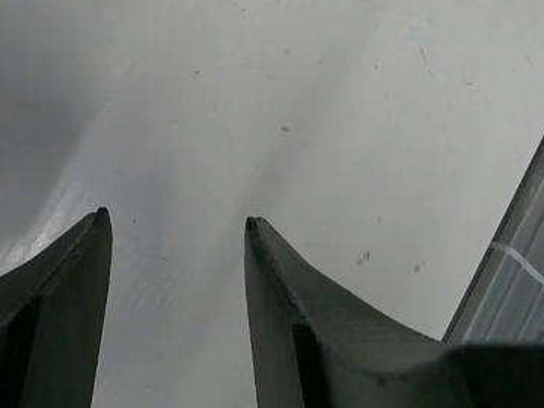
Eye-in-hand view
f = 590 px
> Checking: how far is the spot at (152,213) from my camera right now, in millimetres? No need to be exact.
236
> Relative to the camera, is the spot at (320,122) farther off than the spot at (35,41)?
Yes.
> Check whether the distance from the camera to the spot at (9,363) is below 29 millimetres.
No.
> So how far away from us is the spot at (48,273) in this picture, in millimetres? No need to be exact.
99
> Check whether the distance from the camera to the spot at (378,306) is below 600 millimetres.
Yes.
